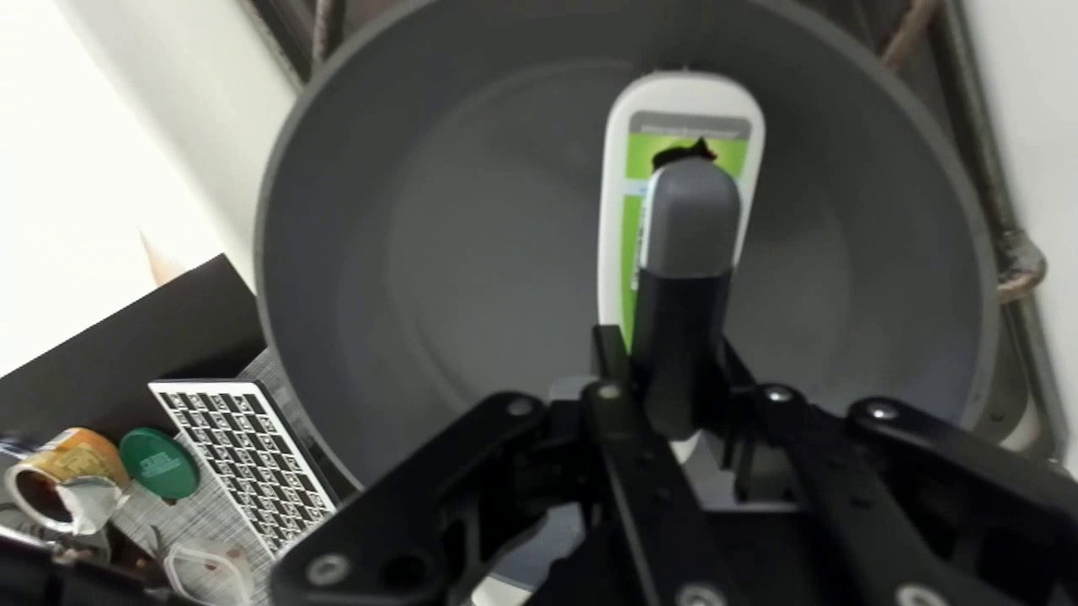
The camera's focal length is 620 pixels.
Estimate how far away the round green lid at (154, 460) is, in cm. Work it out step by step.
Physical span ≈ 8.9 cm
Edge pixels: (124, 437), (194, 490)
Apparent span = sqrt((194 - 124)^2 + (490 - 437)^2) = 88 px
Distance from the camera = focal length * physical span / apparent span = 620 * 8.9 / 88 = 62.7 cm
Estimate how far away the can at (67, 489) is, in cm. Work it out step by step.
Physical span ≈ 10.9 cm
Edge pixels: (29, 516), (118, 454)
Apparent span = sqrt((118 - 29)^2 + (516 - 454)^2) = 108 px
Distance from the camera = focal length * physical span / apparent span = 620 * 10.9 / 108 = 62.6 cm
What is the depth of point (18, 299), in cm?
149.6
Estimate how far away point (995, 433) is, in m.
0.258
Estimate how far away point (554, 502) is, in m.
0.123
